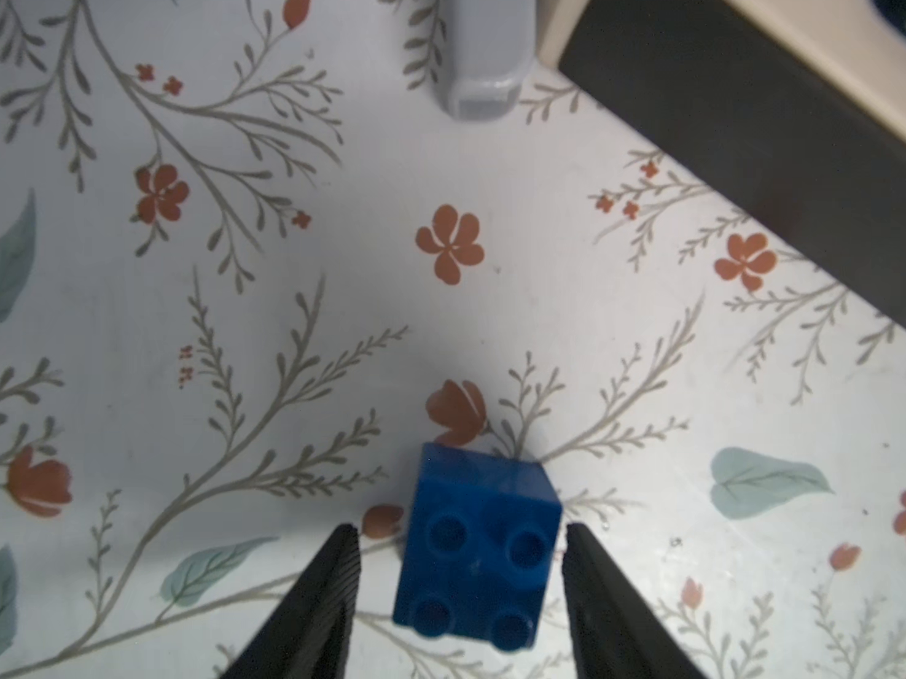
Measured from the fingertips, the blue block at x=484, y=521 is 0.6 inches away.
